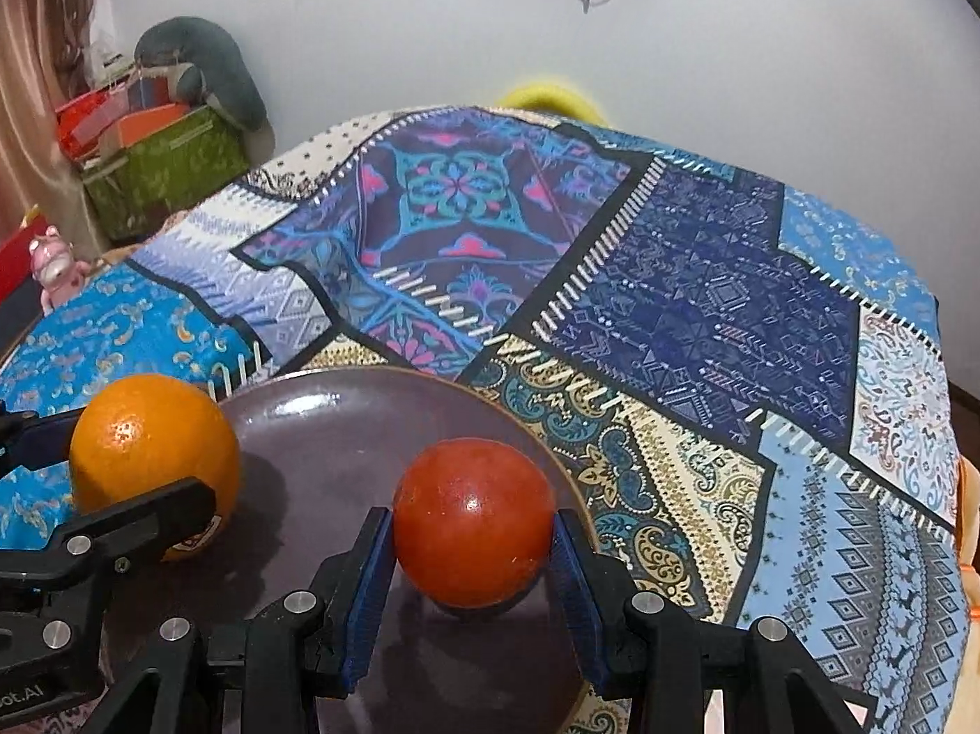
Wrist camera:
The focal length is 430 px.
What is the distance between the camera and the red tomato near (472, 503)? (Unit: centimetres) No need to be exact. 10 centimetres.
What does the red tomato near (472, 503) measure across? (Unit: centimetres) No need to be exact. 4 centimetres.
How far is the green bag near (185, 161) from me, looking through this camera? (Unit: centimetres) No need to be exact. 92 centimetres.
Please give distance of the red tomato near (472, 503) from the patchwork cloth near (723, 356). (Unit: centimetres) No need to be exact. 20 centimetres.
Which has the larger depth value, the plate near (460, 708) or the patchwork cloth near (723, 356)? The patchwork cloth.
